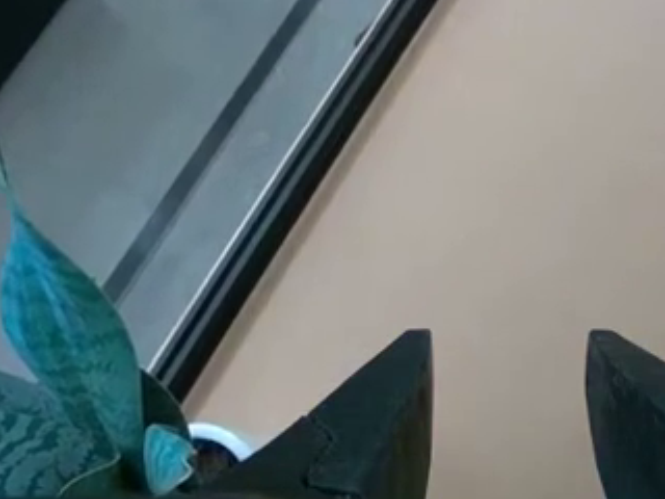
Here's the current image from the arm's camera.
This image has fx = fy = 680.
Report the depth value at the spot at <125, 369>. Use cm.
24.3 centimetres
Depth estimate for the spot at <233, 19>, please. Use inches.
86.3 inches
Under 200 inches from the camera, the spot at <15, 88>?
yes
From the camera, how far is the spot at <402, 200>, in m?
0.425 metres
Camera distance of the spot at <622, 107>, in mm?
376 millimetres
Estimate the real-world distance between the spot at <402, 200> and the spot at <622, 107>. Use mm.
146 millimetres
